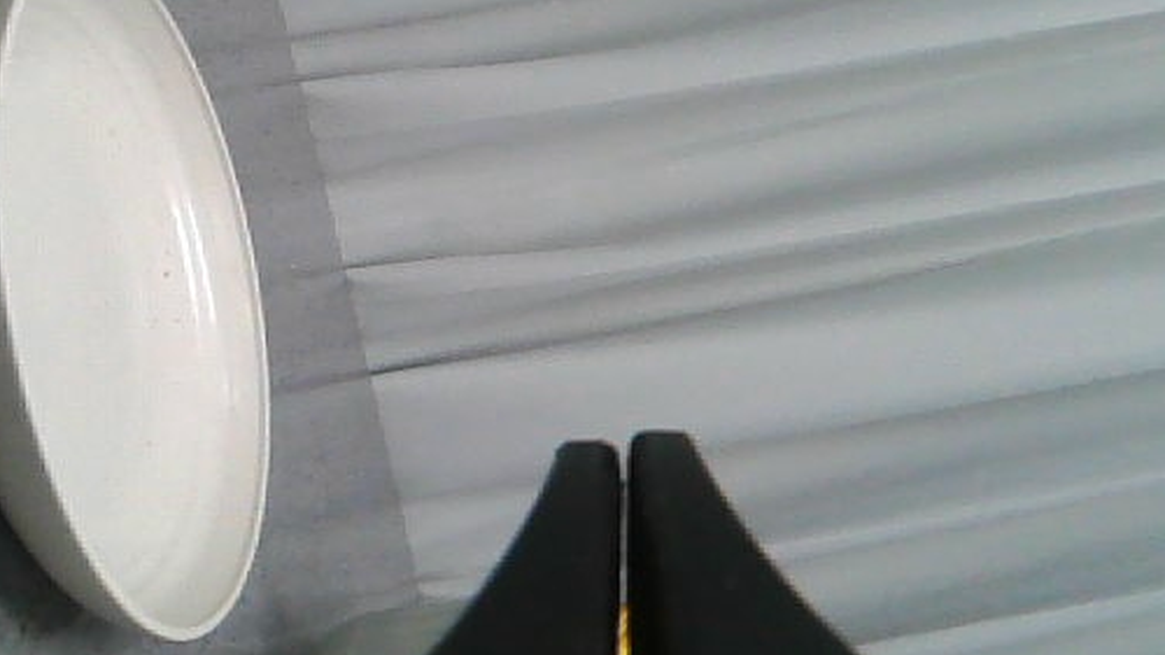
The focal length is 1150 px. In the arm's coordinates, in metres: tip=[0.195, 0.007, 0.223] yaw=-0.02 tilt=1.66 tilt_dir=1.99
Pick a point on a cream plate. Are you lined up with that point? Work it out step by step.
Cream plate: at (89, 220)
Going straight down, the gripper lands: left of the picture
Error right in the picture ≈ -0.077 m, after correcting for the viewing angle (in raw pixels, the point is right of the landing spot)
Error up in the picture ≈ 0.233 m
Picture right, in the arm's axes = (cos(yaw), sin(yaw)) = (cos(-0.02), sin(-0.02)) = (1.000, -0.020)
Picture up, in the arm's axes = (-sin(yaw), cos(yaw)) = (0.020, 1.000)
Move = error right × picture right + error up × picture up = -0.077 × (1.000, -0.020) + 0.233 × (0.020, 1.000) = (-0.072, 0.235) m
Goal = tip + move = (0.195, 0.007) + (-0.072, 0.235) = (0.123, 0.242) m
Distance to move = √((-0.072)² + 0.235²) = 0.246 m
Lined up (within 0.02 m)? 0.246 ≥ 0.02, so no
